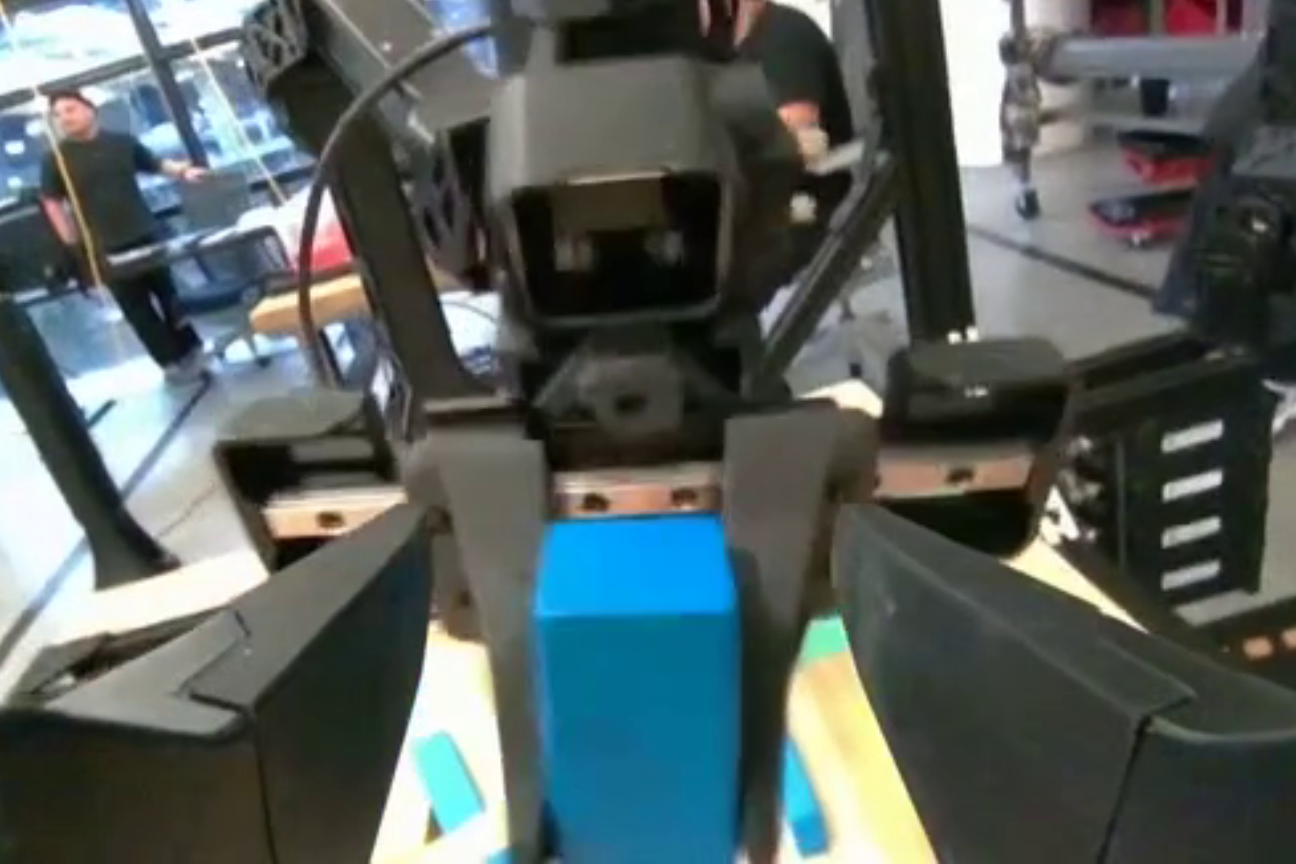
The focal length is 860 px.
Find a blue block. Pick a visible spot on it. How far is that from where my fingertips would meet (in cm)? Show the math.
Where the fingertips would meet: pixel (641, 545), depth ≈ 11.0 cm
Blue block: pixel (640, 626), depth ≈ 11.9 cm
Forward = object depth - fingertip depth = 11.9 - 11.0 = 0.9 cm
Right of the fingertips ≈ 0.1 cm
Down from the fingertips ≈ 1.3 cm
Straight-line distance = √(forward² + right² + down²) = √(0.9² + 0.1² + 1.3²) = 1.6 cm
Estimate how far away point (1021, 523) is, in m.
0.197
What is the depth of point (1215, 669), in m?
0.065
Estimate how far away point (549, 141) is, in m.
0.162
